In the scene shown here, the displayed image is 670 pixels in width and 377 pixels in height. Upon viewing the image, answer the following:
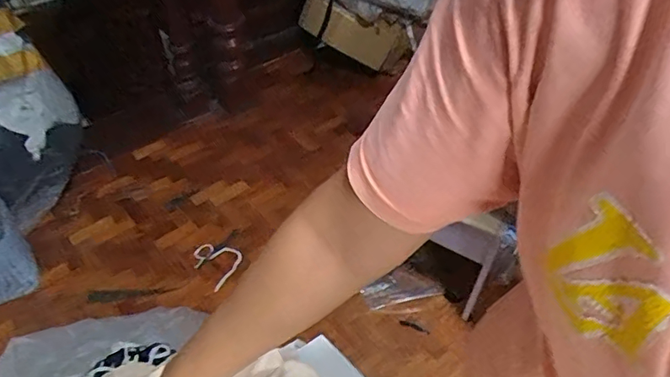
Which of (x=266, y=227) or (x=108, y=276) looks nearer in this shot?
(x=108, y=276)

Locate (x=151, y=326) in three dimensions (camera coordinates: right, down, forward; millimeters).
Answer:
(-443, 334, 1229)

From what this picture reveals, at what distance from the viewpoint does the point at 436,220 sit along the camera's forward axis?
12.79 inches

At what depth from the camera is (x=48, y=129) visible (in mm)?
1561

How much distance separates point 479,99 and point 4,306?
153.2 cm

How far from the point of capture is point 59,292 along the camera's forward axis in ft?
4.741

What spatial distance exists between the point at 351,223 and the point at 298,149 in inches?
63.51

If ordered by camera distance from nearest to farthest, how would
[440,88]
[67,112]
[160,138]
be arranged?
1. [440,88]
2. [67,112]
3. [160,138]

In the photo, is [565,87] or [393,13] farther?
[393,13]

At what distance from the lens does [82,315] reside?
1.427 metres

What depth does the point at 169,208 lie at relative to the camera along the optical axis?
66.31 inches

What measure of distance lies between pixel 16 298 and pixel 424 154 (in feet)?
4.890

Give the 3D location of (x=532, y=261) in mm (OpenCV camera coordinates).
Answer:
(117, 43, 303)

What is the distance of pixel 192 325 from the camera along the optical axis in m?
1.265

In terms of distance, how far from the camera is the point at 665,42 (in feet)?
0.612

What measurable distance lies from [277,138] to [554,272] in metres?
1.742

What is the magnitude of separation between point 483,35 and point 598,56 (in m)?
0.054

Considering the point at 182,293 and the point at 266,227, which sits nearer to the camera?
the point at 182,293

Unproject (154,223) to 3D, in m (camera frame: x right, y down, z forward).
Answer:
(-0.579, 0.111, 1.636)

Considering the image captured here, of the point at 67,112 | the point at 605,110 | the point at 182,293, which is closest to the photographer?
the point at 605,110

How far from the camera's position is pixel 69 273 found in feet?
4.935

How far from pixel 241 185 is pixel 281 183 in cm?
15.0

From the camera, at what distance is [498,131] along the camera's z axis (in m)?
0.266
